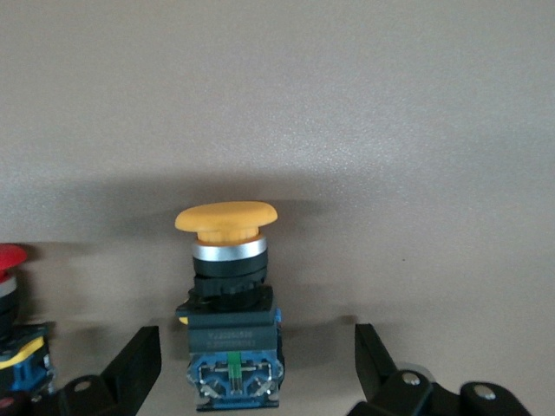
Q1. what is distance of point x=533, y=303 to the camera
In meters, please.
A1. 0.16 m

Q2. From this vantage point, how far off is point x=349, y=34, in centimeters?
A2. 14 cm

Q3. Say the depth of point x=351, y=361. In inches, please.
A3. 6 in

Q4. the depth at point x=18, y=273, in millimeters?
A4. 149 mm

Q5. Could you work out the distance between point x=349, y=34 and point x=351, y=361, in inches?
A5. 6 in

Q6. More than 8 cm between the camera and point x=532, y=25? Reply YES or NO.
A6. YES

